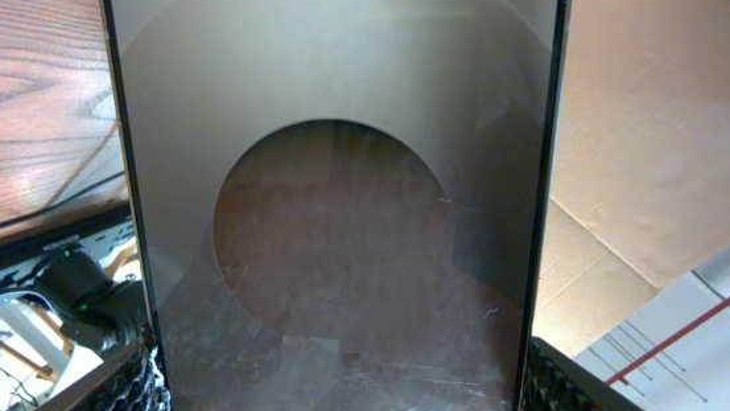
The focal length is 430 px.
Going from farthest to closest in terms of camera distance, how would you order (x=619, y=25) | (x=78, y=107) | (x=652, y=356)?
(x=652, y=356), (x=619, y=25), (x=78, y=107)

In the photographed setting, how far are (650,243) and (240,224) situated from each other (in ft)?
2.958

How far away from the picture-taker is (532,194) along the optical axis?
83mm

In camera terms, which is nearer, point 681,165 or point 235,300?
point 235,300

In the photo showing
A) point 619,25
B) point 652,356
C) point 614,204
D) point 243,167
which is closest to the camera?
point 243,167

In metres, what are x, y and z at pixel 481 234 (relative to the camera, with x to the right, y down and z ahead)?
(0.023, 0.006, 0.085)

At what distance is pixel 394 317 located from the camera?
90 millimetres

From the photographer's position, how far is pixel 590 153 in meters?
0.788

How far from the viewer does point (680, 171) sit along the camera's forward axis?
0.753 metres

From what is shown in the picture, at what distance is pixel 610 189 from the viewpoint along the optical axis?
0.793 meters

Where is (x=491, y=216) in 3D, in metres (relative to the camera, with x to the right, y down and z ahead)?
(0.024, 0.002, 0.084)

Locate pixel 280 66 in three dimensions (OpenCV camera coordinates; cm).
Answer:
(-1.5, -2.5, 7.7)

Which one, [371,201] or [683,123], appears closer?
[371,201]

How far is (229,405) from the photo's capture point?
0.096m

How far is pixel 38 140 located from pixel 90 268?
0.558ft

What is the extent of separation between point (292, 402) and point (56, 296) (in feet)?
1.578

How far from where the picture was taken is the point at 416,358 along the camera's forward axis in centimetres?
9.3

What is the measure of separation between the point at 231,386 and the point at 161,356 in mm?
17

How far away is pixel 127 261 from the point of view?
0.613m

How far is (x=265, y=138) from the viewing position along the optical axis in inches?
3.17

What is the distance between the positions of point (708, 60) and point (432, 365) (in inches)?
33.63

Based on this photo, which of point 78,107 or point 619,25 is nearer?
point 78,107

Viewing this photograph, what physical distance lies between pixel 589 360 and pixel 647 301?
188.6 centimetres
